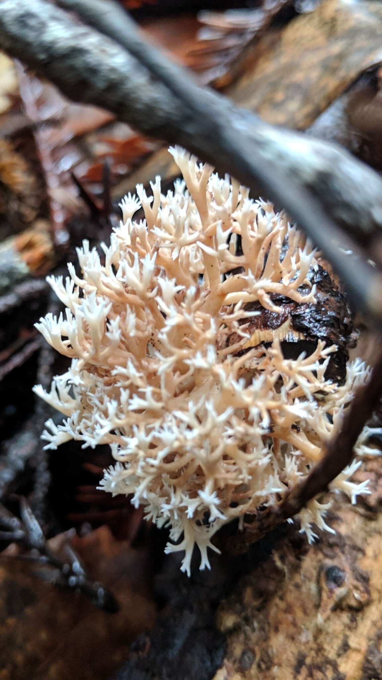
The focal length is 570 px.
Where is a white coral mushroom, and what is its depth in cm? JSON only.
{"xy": [188, 359], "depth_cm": 7.9}
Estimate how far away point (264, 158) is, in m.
0.043
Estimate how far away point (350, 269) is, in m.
0.040
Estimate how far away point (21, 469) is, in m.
0.114
